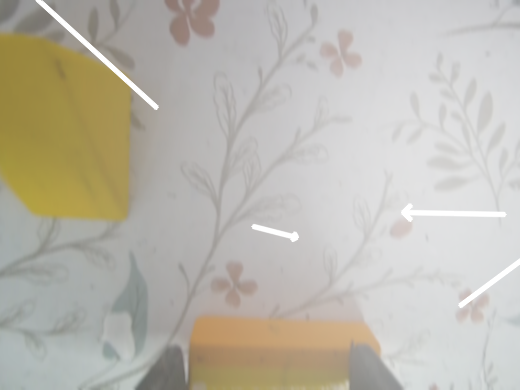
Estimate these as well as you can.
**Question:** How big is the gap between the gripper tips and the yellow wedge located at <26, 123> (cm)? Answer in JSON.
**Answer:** {"answer_cm": 8}

